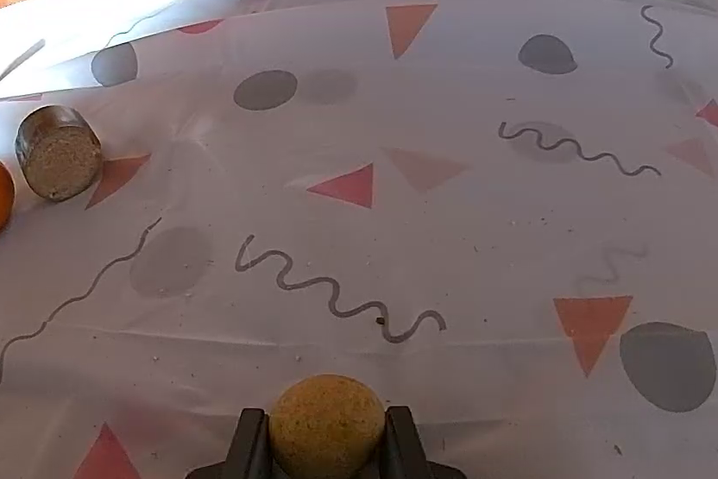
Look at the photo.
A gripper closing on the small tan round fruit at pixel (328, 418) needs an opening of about 23 millimetres.
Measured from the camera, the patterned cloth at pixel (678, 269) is 143 millimetres away.
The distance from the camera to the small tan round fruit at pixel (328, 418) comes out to 110 millimetres.
